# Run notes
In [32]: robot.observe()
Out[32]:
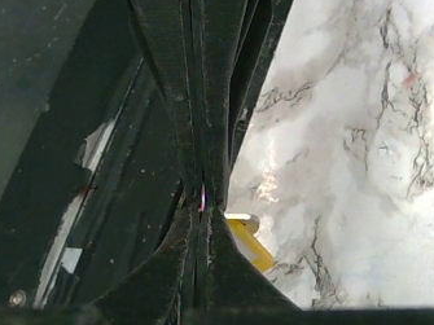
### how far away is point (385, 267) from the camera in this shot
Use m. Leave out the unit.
0.282

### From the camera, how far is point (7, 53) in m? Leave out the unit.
0.406

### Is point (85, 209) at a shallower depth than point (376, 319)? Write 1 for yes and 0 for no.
0

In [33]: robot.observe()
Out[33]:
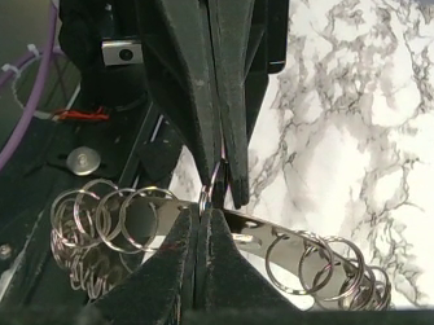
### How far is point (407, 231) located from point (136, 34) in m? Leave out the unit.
0.324

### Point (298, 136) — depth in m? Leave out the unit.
0.494

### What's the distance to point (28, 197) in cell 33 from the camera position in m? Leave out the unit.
0.439

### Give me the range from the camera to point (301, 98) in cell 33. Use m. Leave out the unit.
0.521

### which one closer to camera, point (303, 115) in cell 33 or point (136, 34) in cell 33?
point (136, 34) in cell 33

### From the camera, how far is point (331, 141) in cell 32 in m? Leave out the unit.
0.316

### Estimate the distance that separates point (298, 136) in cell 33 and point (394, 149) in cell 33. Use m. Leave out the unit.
0.094

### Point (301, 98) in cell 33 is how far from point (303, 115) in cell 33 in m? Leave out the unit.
0.022

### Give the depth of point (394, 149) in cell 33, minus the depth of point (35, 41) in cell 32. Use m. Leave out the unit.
0.089

